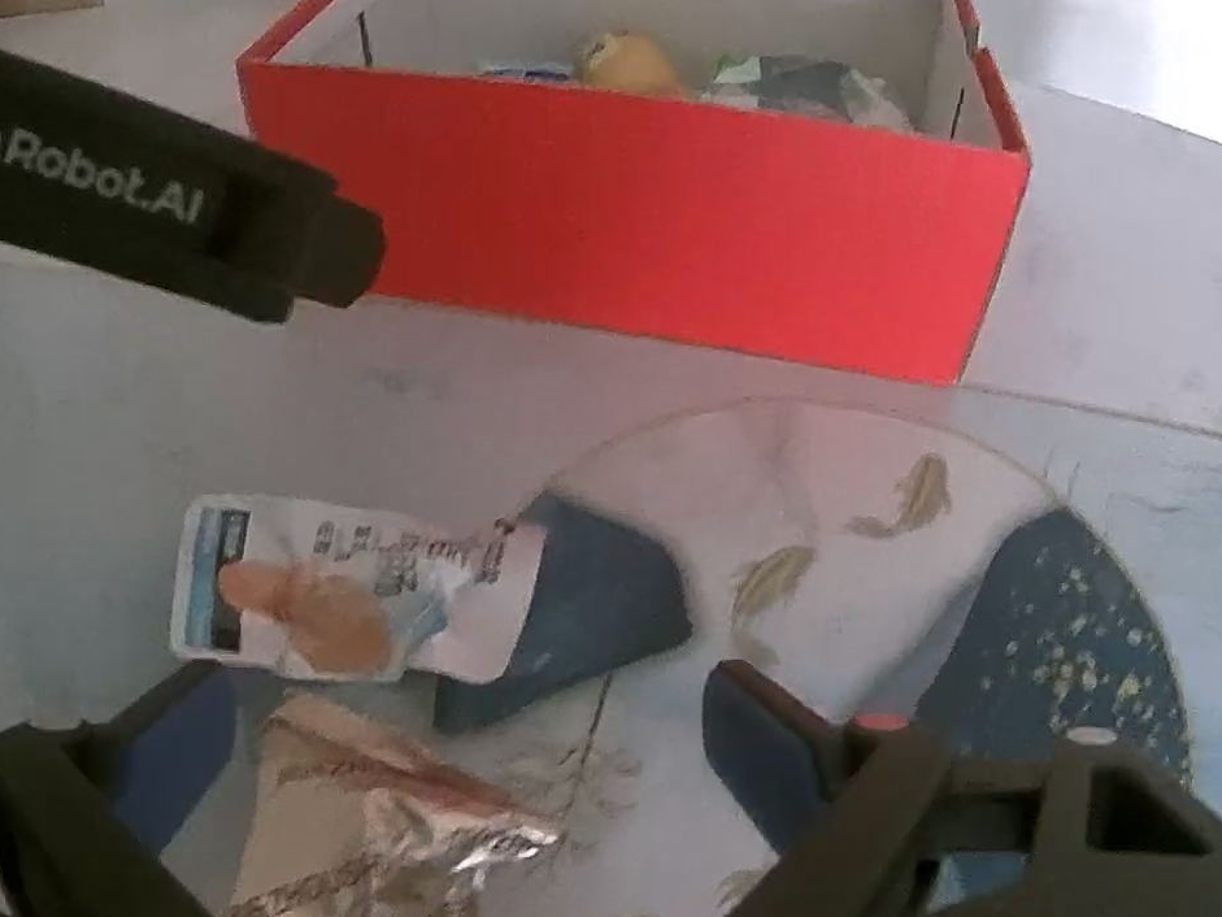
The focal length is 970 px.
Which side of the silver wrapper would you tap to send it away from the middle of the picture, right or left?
right
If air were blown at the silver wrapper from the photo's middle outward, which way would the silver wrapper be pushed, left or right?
left
